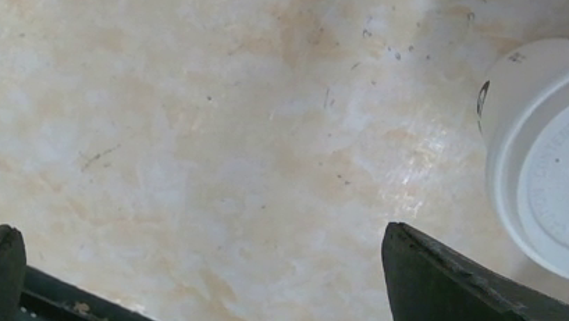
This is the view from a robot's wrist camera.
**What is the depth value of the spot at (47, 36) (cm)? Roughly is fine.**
around 34 cm

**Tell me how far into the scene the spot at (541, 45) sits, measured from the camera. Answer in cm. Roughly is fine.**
around 29 cm

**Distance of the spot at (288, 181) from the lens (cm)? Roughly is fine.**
around 35 cm

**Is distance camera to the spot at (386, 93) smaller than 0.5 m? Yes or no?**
yes

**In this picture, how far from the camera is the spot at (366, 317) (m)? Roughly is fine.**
around 0.38 m

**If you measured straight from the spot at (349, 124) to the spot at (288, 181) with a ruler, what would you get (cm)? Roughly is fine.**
around 5 cm

